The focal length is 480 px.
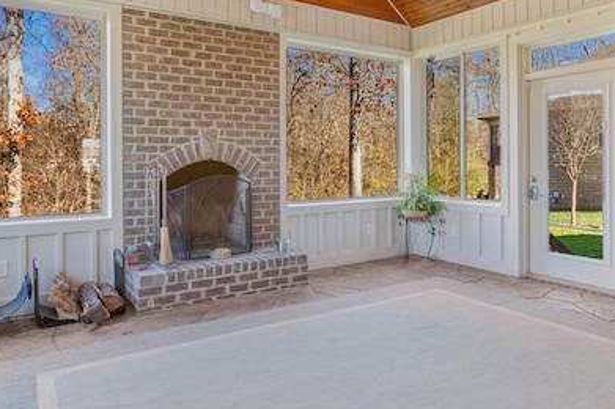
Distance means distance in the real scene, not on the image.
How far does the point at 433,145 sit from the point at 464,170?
1.79 ft

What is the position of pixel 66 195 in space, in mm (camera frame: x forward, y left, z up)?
(4135, 2096, 86)

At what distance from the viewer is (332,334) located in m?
3.49

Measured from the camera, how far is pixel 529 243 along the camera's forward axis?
5.17 m

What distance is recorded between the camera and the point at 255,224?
16.3 feet

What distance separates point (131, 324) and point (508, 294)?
3.25 meters

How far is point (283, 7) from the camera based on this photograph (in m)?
4.93

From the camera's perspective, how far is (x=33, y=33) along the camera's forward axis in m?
3.86

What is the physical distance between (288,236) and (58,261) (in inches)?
87.9

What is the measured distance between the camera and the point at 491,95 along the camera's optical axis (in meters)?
5.38

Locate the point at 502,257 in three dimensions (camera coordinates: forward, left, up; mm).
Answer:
(5312, -2097, -545)

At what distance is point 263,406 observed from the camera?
98.8 inches

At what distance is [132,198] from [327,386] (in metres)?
2.53

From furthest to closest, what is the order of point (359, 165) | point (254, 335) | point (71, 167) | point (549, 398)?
point (359, 165) > point (71, 167) > point (254, 335) > point (549, 398)

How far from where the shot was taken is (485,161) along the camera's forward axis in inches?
217

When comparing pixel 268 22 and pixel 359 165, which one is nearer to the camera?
pixel 268 22

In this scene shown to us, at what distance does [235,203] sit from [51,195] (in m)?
1.66

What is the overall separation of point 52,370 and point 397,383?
1992 mm

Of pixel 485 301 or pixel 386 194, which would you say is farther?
pixel 386 194

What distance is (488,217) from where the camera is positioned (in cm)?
543

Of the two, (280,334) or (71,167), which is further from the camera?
(71,167)

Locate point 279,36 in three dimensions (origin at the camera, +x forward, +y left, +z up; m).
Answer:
(4.97, 0.31, 1.80)

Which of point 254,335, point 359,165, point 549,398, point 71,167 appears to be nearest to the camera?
point 549,398
